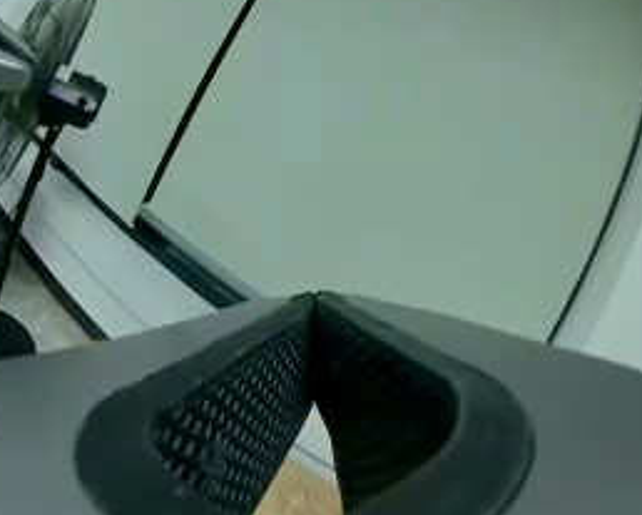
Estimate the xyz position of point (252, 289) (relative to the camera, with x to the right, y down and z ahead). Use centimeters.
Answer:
(-27.6, 13.6, 158.0)

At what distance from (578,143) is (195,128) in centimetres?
156.9

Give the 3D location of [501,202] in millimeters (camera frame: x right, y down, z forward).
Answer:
(641, -164, 1268)

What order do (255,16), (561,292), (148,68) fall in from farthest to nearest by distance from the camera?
(148,68) → (255,16) → (561,292)

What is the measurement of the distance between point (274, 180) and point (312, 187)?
161 millimetres

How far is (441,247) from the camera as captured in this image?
1352mm

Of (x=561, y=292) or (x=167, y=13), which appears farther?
(x=167, y=13)

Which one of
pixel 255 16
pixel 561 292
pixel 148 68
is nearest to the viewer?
pixel 561 292

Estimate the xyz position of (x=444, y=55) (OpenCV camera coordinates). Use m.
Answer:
(0.479, -0.731, 1.227)

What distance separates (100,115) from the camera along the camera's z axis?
5.607ft

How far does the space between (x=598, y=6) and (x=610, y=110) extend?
0.430 m

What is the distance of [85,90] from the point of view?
91.6 centimetres

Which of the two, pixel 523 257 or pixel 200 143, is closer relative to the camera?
pixel 523 257

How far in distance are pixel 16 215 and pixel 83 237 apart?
2.208 ft

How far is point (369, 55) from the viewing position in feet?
4.274

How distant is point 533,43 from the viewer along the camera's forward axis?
3.700ft

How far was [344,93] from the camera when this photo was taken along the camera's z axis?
1.354 meters

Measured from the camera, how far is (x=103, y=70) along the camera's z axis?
1.682 m

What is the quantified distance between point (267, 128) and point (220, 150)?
23.9cm

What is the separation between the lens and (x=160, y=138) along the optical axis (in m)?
1.610

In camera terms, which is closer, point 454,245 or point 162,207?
point 454,245

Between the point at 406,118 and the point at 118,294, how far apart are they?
1.382m

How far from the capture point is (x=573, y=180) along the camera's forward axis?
3.889 ft
